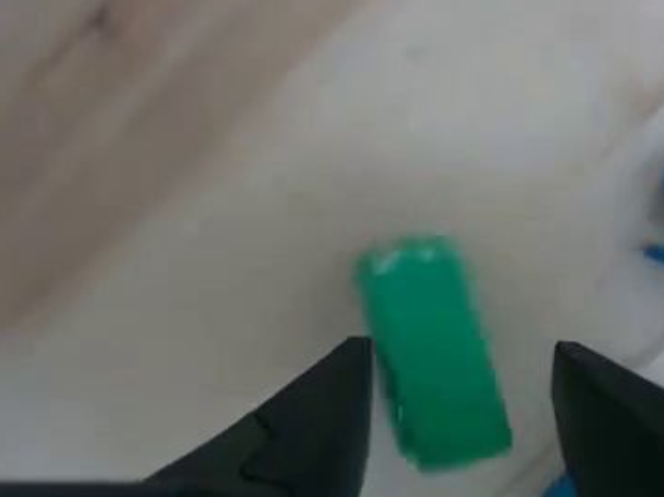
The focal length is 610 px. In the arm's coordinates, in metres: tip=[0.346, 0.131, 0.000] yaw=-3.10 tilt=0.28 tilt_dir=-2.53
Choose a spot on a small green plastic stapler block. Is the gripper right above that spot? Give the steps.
Small green plastic stapler block: pixel (434, 375)
Spot straight below the gripper: (467, 367)
Error right in the picture ≈ -0.008 m
Error up in the picture ≈ 0.001 m
Picture right, in the arm's axes = (cos(yaw), sin(yaw)) = (cos(-3.10), sin(-3.10)) = (-0.999, -0.042)
Picture up, in the arm's axes = (-sin(yaw), cos(yaw)) = (0.042, -0.999)
Move = error right × picture right + error up × picture up = -0.008 × (-0.999, -0.042) + 0.001 × (0.042, -0.999) = (0.008, -0.001) m
Goal = tip + move = (0.346, 0.131) + (0.008, -0.001) = (0.354, 0.130) m
Distance to move = √(0.008² + (-0.001)²) = 0.008 m
Lined up (within 0.02 m)? 0.008 < 0.02, so yes
